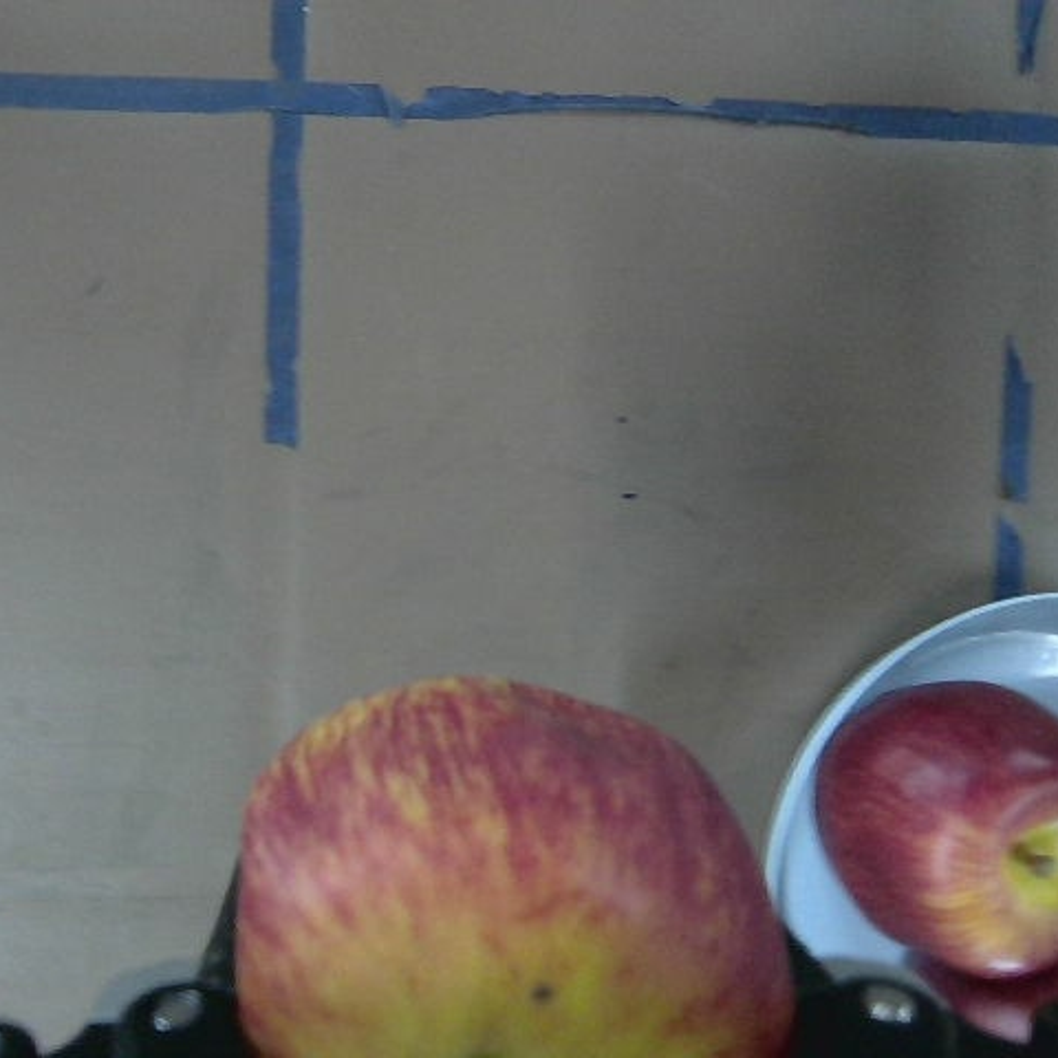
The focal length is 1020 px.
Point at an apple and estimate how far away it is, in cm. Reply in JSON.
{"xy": [492, 869], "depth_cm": 11.9}
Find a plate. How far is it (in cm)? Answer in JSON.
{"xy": [1034, 644], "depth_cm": 32.8}
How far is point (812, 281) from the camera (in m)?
0.323
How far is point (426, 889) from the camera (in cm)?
11.8
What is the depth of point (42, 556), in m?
0.305
